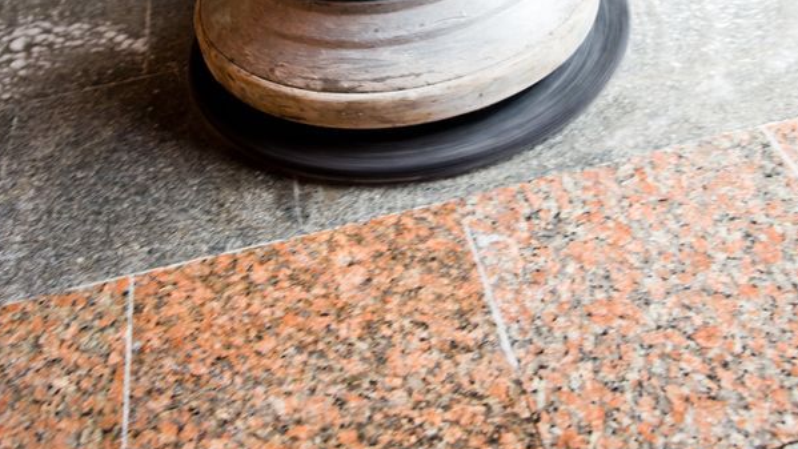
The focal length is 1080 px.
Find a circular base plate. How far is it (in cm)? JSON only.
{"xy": [426, 137], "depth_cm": 111.3}
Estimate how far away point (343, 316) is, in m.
0.964
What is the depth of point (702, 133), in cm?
109.5
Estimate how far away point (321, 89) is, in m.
1.087
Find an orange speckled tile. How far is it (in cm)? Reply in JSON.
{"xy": [688, 315], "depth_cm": 92.2}
